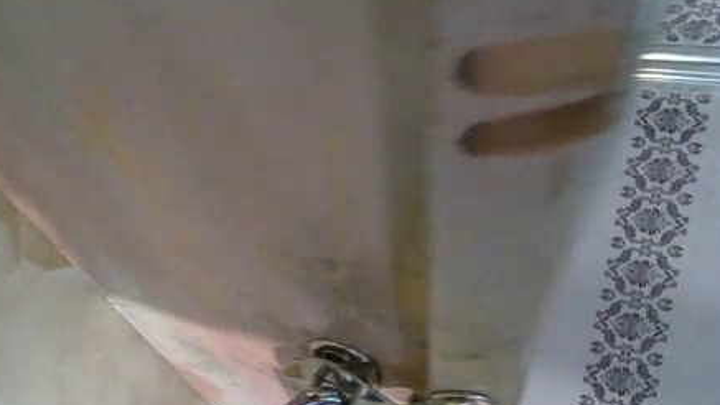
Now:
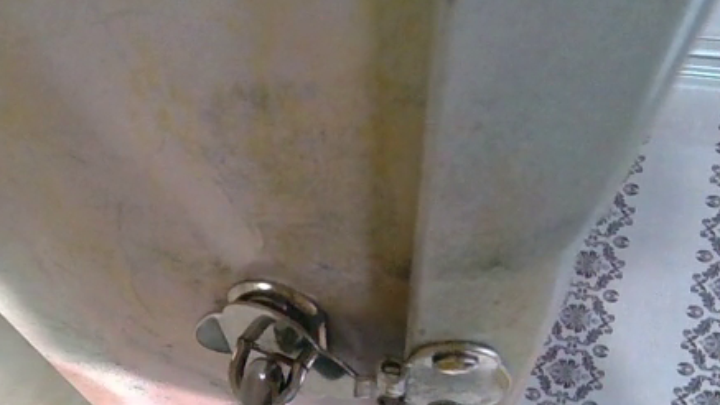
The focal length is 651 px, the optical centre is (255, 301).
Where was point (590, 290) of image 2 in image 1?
[654, 246]
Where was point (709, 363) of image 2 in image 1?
out of view
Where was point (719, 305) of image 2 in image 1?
out of view
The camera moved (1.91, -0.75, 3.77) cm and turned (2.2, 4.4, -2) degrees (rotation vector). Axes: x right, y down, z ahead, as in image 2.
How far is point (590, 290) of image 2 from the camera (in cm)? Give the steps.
Match in image 1: (654, 246)
Lens distortion: small
Without the rotation = (654, 246) rotated by (-2.2, -4.4, 2) degrees = (589, 285)
Parallax in y = 285 − 290 = -5 px, too small to triangulate
Depth ≈ 67.8 cm
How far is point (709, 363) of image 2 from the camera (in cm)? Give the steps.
Match in image 1: out of view, so can't triangulate
Depth ≈ 63.7 cm
